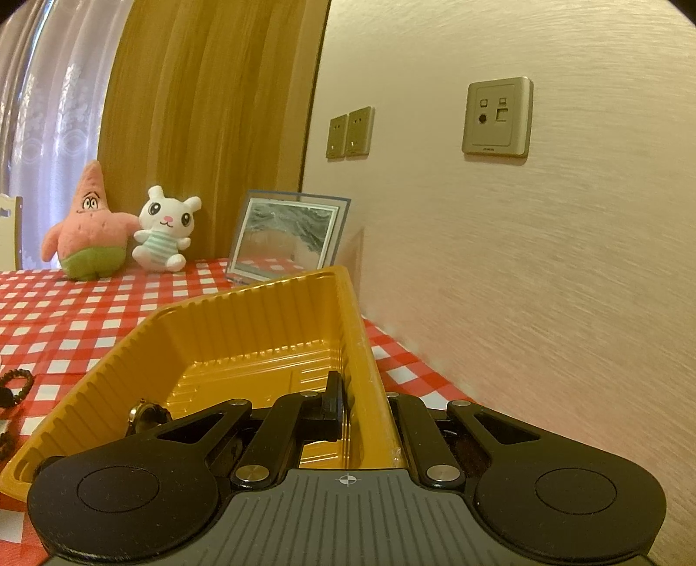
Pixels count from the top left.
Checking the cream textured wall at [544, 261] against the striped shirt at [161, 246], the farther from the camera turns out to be the striped shirt.
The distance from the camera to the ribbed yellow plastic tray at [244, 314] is 27.4 cm.
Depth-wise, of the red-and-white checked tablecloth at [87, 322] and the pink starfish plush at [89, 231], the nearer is the red-and-white checked tablecloth.
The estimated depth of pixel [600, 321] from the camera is 19.4 cm.
